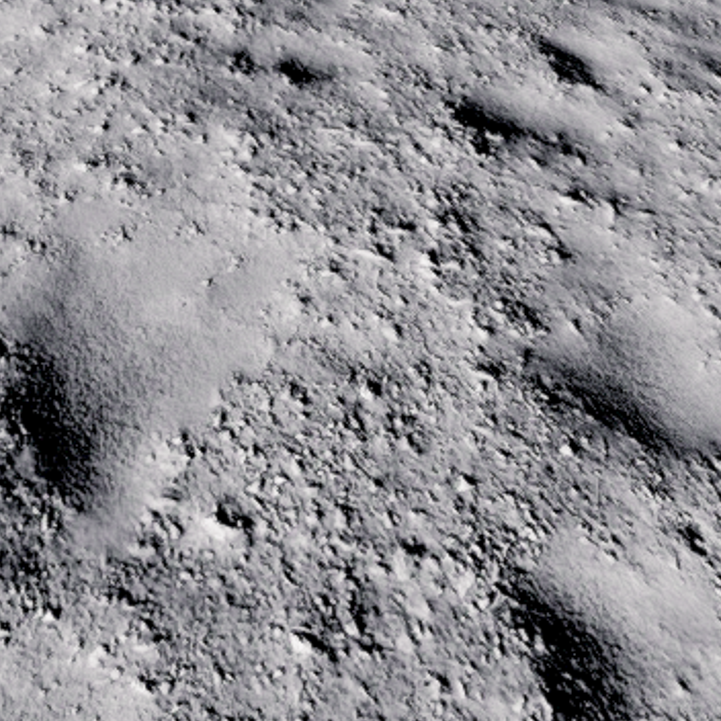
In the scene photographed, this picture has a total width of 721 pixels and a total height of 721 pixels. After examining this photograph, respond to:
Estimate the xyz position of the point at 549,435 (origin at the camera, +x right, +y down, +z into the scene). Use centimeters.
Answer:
(89, 34, 298)

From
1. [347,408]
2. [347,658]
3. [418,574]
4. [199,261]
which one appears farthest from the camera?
[199,261]

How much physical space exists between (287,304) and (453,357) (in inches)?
35.2

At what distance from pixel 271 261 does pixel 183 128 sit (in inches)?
50.2

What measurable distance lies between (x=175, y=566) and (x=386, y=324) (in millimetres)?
1436

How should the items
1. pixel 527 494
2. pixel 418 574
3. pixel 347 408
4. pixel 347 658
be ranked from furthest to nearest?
pixel 347 408 → pixel 527 494 → pixel 418 574 → pixel 347 658

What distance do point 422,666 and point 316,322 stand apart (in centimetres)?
165

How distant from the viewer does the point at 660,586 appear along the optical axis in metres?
2.60

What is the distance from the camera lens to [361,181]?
3940 mm

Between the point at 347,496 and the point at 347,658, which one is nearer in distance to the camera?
the point at 347,658

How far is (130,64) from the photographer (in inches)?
180

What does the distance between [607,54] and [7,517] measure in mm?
4872

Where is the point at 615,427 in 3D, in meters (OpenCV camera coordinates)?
(1.22, 0.31, 3.00)

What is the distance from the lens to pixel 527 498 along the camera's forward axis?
111 inches

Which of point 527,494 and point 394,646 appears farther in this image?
point 527,494

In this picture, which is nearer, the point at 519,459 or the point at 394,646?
the point at 394,646

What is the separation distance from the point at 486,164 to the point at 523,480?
213 cm

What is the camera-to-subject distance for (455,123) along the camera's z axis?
4268mm

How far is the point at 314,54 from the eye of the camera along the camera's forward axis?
469 cm

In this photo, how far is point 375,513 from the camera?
280cm

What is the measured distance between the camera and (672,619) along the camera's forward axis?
253cm

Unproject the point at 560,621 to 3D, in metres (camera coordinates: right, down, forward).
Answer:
(0.79, 1.01, 2.54)

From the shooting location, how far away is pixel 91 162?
13.1ft
